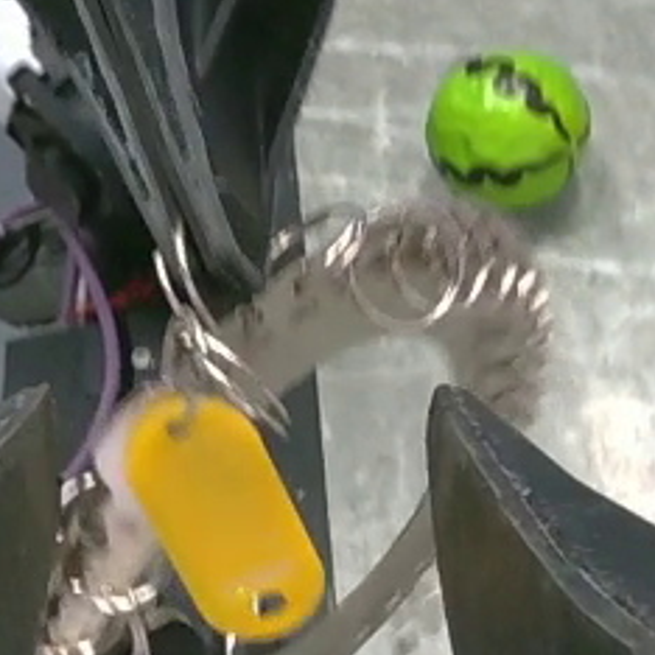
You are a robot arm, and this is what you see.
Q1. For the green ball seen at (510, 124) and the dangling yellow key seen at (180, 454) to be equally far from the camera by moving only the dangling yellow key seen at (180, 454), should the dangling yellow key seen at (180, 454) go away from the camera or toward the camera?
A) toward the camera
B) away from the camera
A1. B

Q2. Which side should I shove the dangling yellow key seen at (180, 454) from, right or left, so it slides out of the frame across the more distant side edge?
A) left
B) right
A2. A

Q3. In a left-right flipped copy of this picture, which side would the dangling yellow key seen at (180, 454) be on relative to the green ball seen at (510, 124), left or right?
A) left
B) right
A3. B

